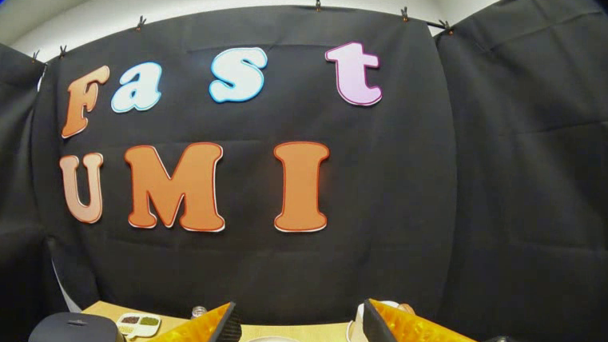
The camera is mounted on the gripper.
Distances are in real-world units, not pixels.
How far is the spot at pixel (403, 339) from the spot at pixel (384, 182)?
Around 74.7 cm.
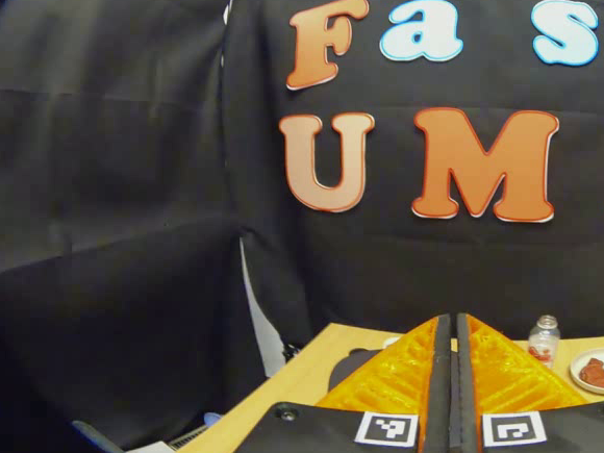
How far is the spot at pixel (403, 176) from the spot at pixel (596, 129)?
Around 51.9 cm.
